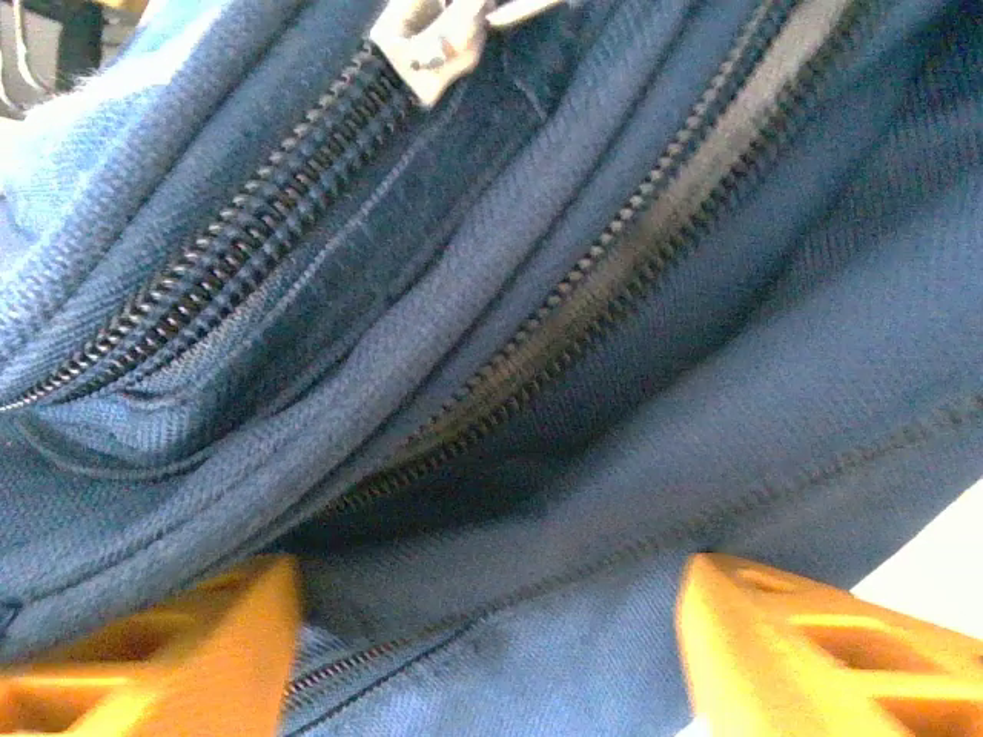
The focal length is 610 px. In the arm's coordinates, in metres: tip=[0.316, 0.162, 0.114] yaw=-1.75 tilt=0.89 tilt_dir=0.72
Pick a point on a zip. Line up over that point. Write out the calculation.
Zip: at (753, 106)
Going straight down, the gripper lands at: (492, 582)
Offset right in the picture ≈ 0.040 m
Offset up in the picture ≈ 0.063 m
Picture right, in the arm's axes = (cos(yaw), sin(yaw)) = (cos(-1.75), sin(-1.75)) = (-0.178, -0.984)
Picture up, in the arm's axes = (-sin(yaw), cos(yaw)) = (0.984, -0.178)
Move = offset right * picture right + offset up * picture up = 0.040 * (-0.178, -0.984) + 0.063 * (0.984, -0.178) = (0.055, -0.051) m
New position = tip + move = (0.316, 0.162) + (0.055, -0.051) = (0.371, 0.111) m
Distance to move = sqrt(0.055^2 + (-0.051)^2) = 0.075 m
Already lined up (within 0.02 m)? 0.075 >= 0.02, so no
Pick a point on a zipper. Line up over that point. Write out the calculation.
Zipper: at (326, 152)
Going straight down, the gripper lands at: (492, 582)
Offset right in the picture ≈ -0.002 m
Offset up in the picture ≈ 0.061 m
Picture right, in the arm's axes = (cos(yaw), sin(yaw)) = (cos(-1.75), sin(-1.75)) = (-0.178, -0.984)
Picture up, in the arm's axes = (-sin(yaw), cos(yaw)) = (0.984, -0.178)
Move = offset right * picture right + offset up * picture up = -0.002 * (-0.178, -0.984) + 0.061 * (0.984, -0.178) = (0.060, -0.009) m
New position = tip + move = (0.316, 0.162) + (0.060, -0.009) = (0.376, 0.153) m
Distance to move = sqrt(0.060^2 + (-0.009)^2) = 0.061 m
Already lined up (within 0.02 m)? 0.061 >= 0.02, so no
